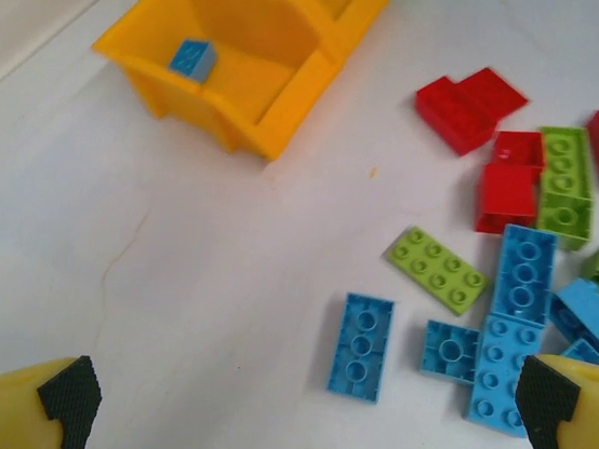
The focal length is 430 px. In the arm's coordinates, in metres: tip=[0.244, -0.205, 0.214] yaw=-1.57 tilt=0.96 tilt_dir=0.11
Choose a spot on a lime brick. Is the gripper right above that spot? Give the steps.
Lime brick: pixel (455, 284)
Spot straight below the gripper: (354, 424)
Gap right in the image ≈ 0.074 m
Gap up in the image ≈ 0.084 m
Image right, in the arm's axes = (cos(yaw), sin(yaw)) = (cos(-1.57), sin(-1.57)) = (0.001, -1.000)
Image up, in the arm's axes = (-sin(yaw), cos(yaw)) = (1.000, 0.001)
Move = gap right × image right + gap up × image up = 0.074 × (0.001, -1.000) + 0.084 × (1.000, 0.001) = (0.084, -0.074) m
Goal = tip + move = (0.244, -0.205) + (0.084, -0.074) = (0.328, -0.279) m
Distance to move = √(0.084² + (-0.074)²) = 0.112 m
Lined up (within 0.02 m)? 0.112 ≥ 0.02, so no
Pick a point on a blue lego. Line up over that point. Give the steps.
Blue lego: pixel (367, 320)
Spot straight below the gripper: (354, 424)
Gap right in the image ≈ 0.013 m
Gap up in the image ≈ 0.061 m
Image right, in the arm's axes = (cos(yaw), sin(yaw)) = (cos(-1.57), sin(-1.57)) = (0.001, -1.000)
Image up, in the arm's axes = (-sin(yaw), cos(yaw)) = (1.000, 0.001)
Move = gap right × image right + gap up × image up = 0.013 × (0.001, -1.000) + 0.061 × (1.000, 0.001) = (0.061, -0.013) m
Goal = tip + move = (0.244, -0.205) + (0.061, -0.013) = (0.305, -0.218) m
Distance to move = √(0.061² + (-0.013)²) = 0.062 m
Lined up before moving (within 0.02 m)? 0.062 ≥ 0.02, so no
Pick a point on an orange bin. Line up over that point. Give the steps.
Orange bin: pixel (282, 23)
Spot straight below the gripper: (354, 424)
Gap right in the image ≈ -0.037 m
Gap up in the image ≈ 0.309 m
Image right, in the arm's axes = (cos(yaw), sin(yaw)) = (cos(-1.57), sin(-1.57)) = (0.001, -1.000)
Image up, in the arm's axes = (-sin(yaw), cos(yaw)) = (1.000, 0.001)
Move = gap right × image right + gap up × image up = -0.037 × (0.001, -1.000) + 0.309 × (1.000, 0.001) = (0.309, 0.037) m
Goal = tip + move = (0.244, -0.205) + (0.309, 0.037) = (0.553, -0.168) m
Distance to move = √(0.309² + 0.037²) = 0.311 m
Lined up before moving (within 0.02 m)? 0.311 ≥ 0.02, so no
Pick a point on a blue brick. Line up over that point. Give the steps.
Blue brick: pixel (451, 344)
Spot straight below the gripper: (354, 424)
Gap right in the image ≈ 0.063 m
Gap up in the image ≈ 0.042 m
Image right, in the arm's axes = (cos(yaw), sin(yaw)) = (cos(-1.57), sin(-1.57)) = (0.001, -1.000)
Image up, in the arm's axes = (-sin(yaw), cos(yaw)) = (1.000, 0.001)
Move = gap right × image right + gap up × image up = 0.063 × (0.001, -1.000) + 0.042 × (1.000, 0.001) = (0.042, -0.063) m
Goal = tip + move = (0.244, -0.205) + (0.042, -0.063) = (0.286, -0.268) m
Distance to move = √(0.042² + (-0.063)²) = 0.076 m
Lined up before moving (within 0.02 m)? 0.076 ≥ 0.02, so no
